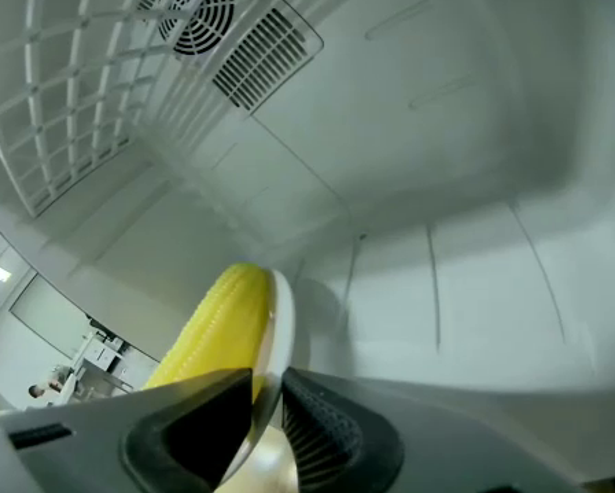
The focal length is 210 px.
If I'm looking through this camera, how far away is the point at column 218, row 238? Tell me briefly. Approximately 28.1 centimetres.
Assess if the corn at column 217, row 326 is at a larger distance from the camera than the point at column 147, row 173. no
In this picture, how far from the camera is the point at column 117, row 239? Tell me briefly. Around 17.9 centimetres.
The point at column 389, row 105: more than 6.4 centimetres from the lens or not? yes
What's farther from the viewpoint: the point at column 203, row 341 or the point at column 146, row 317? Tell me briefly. The point at column 146, row 317, I'd say.
